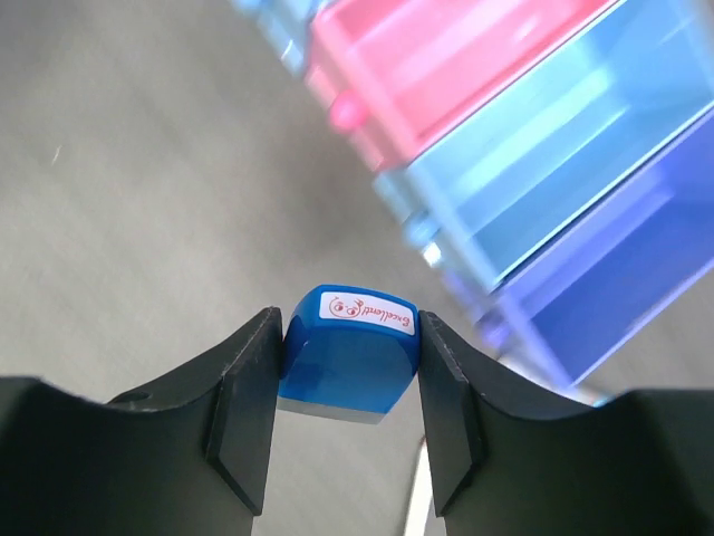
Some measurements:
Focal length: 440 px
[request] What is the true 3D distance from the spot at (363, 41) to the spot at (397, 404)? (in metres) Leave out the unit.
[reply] 0.228
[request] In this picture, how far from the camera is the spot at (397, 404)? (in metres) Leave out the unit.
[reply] 0.294
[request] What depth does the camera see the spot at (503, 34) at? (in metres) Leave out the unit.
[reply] 0.264
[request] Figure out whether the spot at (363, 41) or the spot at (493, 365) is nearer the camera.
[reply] spot at (493, 365)
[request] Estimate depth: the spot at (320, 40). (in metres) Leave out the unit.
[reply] 0.195
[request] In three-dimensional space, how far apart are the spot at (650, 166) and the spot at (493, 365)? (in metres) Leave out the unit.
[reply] 0.275
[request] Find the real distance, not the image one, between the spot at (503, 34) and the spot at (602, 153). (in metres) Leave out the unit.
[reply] 0.102
